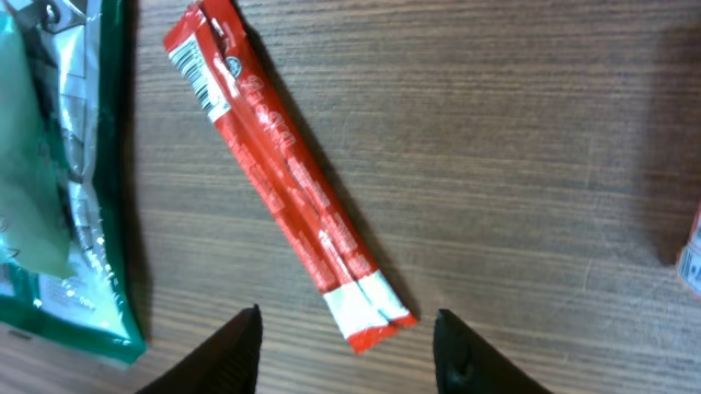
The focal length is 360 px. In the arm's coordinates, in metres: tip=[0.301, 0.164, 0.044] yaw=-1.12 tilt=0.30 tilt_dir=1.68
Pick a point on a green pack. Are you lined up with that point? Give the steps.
Green pack: pixel (67, 305)
Going straight down, the gripper lands at: (385, 239)
Offset right in the image ≈ -0.184 m
Offset up in the image ≈ -0.065 m
Image right, in the arm's axes = (cos(yaw), sin(yaw)) = (cos(-1.12), sin(-1.12)) = (0.436, -0.900)
Image up, in the arm's axes = (-sin(yaw), cos(yaw)) = (0.900, 0.436)
Move = offset right × image right + offset up × image up = -0.184 × (0.436, -0.900) + (-0.065) × (0.900, 0.436) = (-0.139, 0.137) m
Target = tip + move = (0.301, 0.164) + (-0.139, 0.137) = (0.162, 0.301) m
Distance to move = √((-0.139)² + 0.137²) = 0.195 m
Lined up (within 0.02 m)? 0.195 ≥ 0.02, so no
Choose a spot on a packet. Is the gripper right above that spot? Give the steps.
Packet: pixel (208, 45)
Going straight down, the gripper lands at: (385, 239)
Offset right in the image ≈ -0.069 m
Offset up in the image ≈ 0.073 m
Image right, in the arm's axes = (cos(yaw), sin(yaw)) = (cos(-1.12), sin(-1.12)) = (0.436, -0.900)
Image up, in the arm's axes = (-sin(yaw), cos(yaw)) = (0.900, 0.436)
Move = offset right × image right + offset up × image up = -0.069 × (0.436, -0.900) + 0.073 × (0.900, 0.436) = (0.036, 0.094) m
Target = tip + move = (0.301, 0.164) + (0.036, 0.094) = (0.337, 0.258) m
Distance to move = √(0.036² + 0.094²) = 0.101 m
Lined up (within 0.02 m)? 0.101 ≥ 0.02, so no
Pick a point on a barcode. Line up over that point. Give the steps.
Barcode: pixel (186, 56)
Going straight down, the gripper lands at: (385, 239)
Offset right in the image ≈ -0.080 m
Offset up in the image ≈ 0.070 m
Image right, in the arm's axes = (cos(yaw), sin(yaw)) = (cos(-1.12), sin(-1.12)) = (0.436, -0.900)
Image up, in the arm's axes = (-sin(yaw), cos(yaw)) = (0.900, 0.436)
Move = offset right × image right + offset up × image up = -0.080 × (0.436, -0.900) + 0.070 × (0.900, 0.436) = (0.028, 0.103) m
Target = tip + move = (0.301, 0.164) + (0.028, 0.103) = (0.329, 0.267) m
Distance to move = √(0.028² + 0.103²) = 0.107 m
Lined up before the move (within 0.02 m)? 0.107 ≥ 0.02, so no
